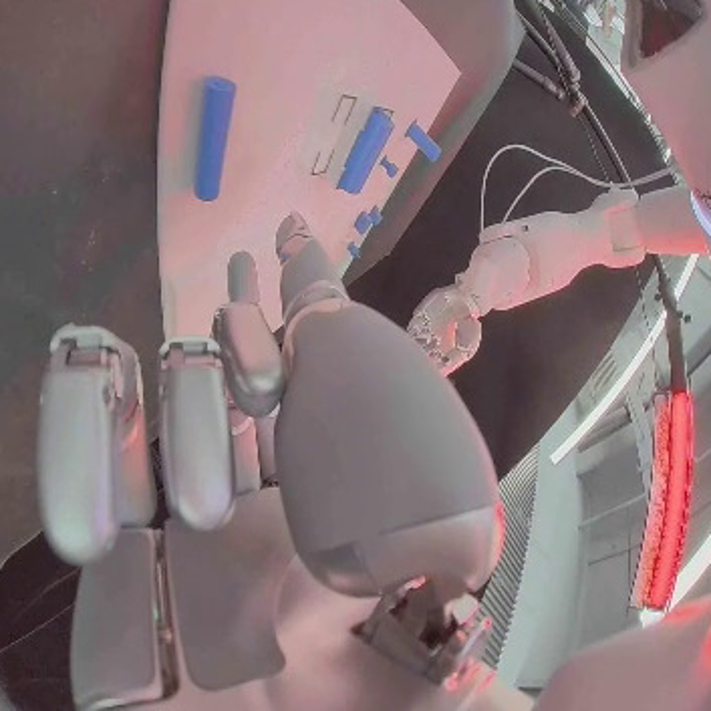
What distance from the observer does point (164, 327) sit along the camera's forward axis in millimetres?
180

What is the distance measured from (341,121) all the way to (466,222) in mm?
672

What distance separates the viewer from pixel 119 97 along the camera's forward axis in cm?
5.8

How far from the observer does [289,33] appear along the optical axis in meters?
0.10

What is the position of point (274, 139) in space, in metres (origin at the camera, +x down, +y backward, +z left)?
(-0.109, -0.144, 0.047)

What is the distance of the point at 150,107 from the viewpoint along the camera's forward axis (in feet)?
0.24

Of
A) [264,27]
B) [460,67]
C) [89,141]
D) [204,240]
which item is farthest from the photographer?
[460,67]

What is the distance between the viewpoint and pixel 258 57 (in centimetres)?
9.3

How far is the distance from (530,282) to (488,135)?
0.42 metres

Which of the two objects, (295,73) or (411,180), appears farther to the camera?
(411,180)

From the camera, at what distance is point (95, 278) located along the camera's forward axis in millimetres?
101

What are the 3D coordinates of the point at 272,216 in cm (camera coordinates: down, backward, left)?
(-9.1, -20.2, 6.6)

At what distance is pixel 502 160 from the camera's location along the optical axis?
2.006 ft

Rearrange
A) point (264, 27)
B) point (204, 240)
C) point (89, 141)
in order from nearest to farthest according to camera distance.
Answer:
point (89, 141), point (264, 27), point (204, 240)

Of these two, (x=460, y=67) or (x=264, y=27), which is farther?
(x=460, y=67)

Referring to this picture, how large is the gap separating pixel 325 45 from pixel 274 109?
0.147ft

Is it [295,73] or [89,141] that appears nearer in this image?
[89,141]

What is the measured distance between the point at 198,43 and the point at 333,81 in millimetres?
102

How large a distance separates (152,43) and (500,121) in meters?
0.80

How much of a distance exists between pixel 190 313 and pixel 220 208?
0.08m

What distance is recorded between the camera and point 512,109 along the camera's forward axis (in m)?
0.55

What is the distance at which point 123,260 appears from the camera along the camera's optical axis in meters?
0.11

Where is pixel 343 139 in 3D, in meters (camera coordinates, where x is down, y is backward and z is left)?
(-0.132, -0.184, 0.005)
